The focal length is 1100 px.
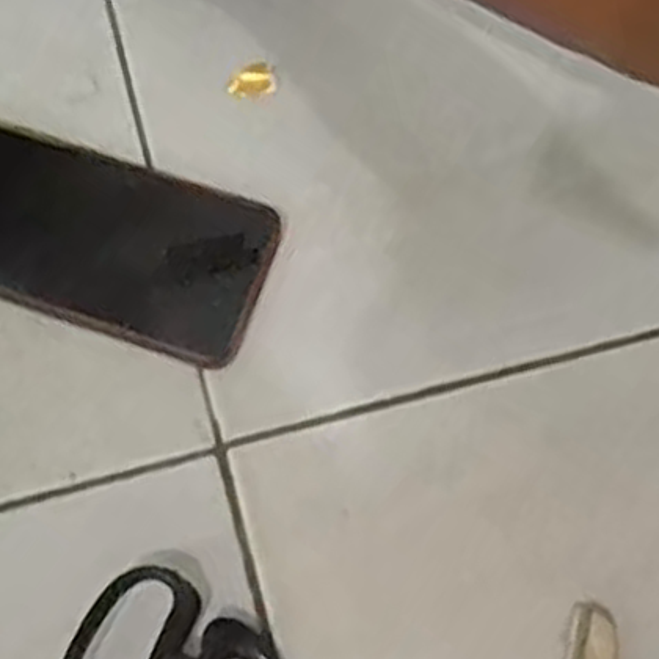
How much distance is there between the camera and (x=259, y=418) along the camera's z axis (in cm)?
45.5

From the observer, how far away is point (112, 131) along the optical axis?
19.71 inches

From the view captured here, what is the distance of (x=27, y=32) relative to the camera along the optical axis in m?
0.52

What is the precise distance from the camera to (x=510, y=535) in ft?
1.44

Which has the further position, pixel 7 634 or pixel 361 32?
pixel 361 32

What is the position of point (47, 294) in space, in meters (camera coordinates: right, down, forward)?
(-0.122, -0.015, 0.469)

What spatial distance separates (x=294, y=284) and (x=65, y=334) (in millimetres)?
101

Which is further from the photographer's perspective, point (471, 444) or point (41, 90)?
point (41, 90)

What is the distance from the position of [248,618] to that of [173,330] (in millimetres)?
124

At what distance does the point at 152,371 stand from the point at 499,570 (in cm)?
16.3

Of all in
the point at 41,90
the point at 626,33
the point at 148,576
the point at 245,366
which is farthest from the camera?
the point at 41,90

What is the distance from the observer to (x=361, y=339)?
466 mm

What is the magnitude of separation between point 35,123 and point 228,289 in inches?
4.91

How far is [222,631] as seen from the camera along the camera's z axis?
0.42 metres

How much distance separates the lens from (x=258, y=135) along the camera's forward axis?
0.50 m

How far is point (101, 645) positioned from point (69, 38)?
0.937 ft

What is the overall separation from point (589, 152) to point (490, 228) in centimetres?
5.6

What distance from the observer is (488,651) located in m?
0.42

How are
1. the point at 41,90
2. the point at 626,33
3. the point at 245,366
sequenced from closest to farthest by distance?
1. the point at 626,33
2. the point at 245,366
3. the point at 41,90

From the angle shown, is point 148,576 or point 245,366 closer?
point 148,576

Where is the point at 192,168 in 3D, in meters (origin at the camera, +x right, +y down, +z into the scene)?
(-0.062, -0.073, 0.493)

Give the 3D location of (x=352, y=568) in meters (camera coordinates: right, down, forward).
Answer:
(0.009, 0.094, 0.433)

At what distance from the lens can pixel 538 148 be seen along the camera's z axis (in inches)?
19.53
